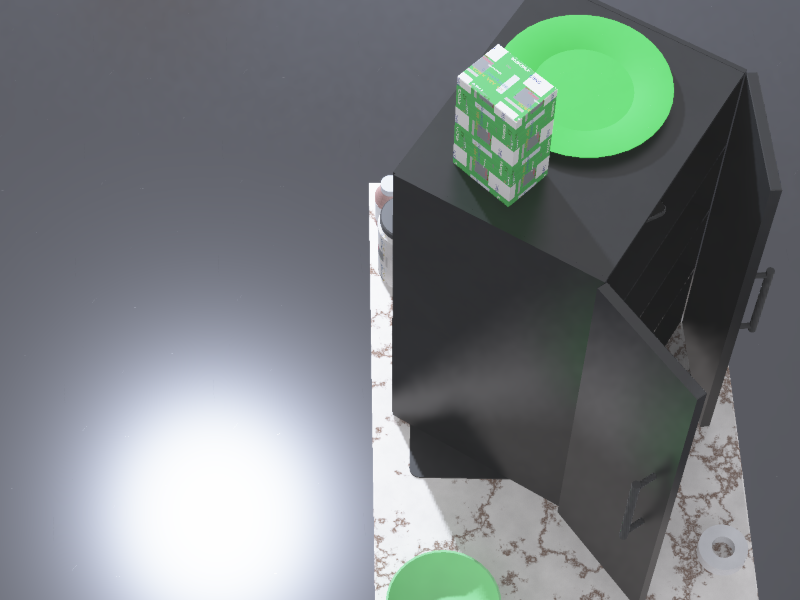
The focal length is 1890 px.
Between the surface at (701, 368) and the plate at (598, 82), the one lying at greater depth is the surface at (701, 368).
In terms of distance to the camera, between the box at (503, 124) and the surface at (363, 319) the larger belongs to the surface at (363, 319).
The surface at (341, 433) sits 3.62 m from the camera.
Of the surface at (524, 455) and the surface at (367, 377), nearest the camera position is the surface at (524, 455).
The surface at (98, 239) sits 3.85 m from the camera.
Looking through the camera, the surface at (365, 444) is about 3.61 m away.
The straight-line distance between the surface at (365, 444) and the plate at (598, 82) is 1.45 m.
